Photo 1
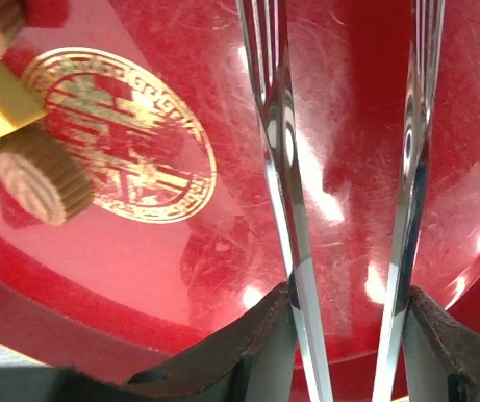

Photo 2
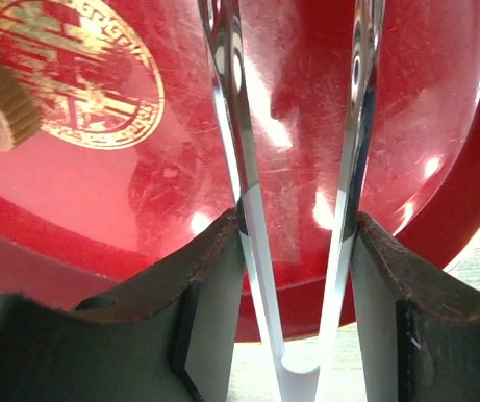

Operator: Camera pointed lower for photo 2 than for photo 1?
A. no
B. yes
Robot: B.
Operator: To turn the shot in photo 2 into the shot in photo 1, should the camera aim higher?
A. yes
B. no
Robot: A.
